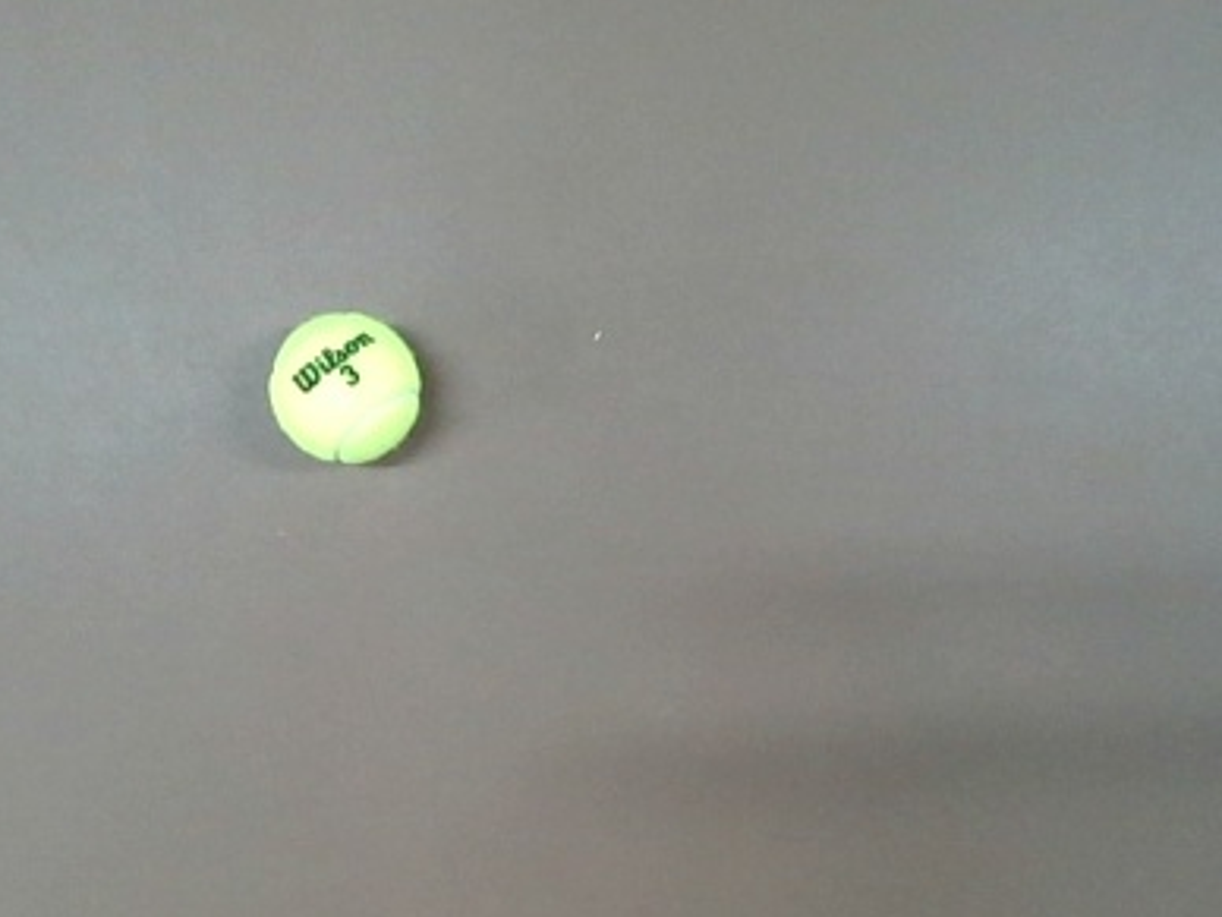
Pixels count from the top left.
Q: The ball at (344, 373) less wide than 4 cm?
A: No.
